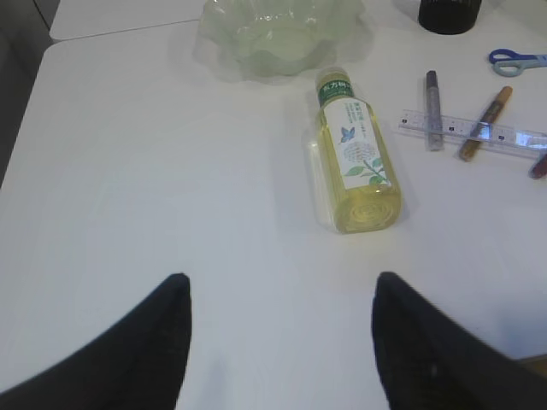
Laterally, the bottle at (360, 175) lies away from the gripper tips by 7.3 cm to the right.
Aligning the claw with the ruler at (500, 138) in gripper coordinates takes 24.1 cm to the right and 3.9 cm down.
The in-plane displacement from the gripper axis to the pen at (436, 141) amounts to 17.5 cm to the right and 4.4 cm down.
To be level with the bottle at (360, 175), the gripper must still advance 25.5 cm.
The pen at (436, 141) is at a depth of 46.8 cm.
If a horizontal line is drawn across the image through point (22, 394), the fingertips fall above it.
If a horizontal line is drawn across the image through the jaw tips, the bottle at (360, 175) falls above it.
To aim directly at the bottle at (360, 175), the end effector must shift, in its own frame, down.
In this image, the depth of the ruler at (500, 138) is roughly 45.9 cm.
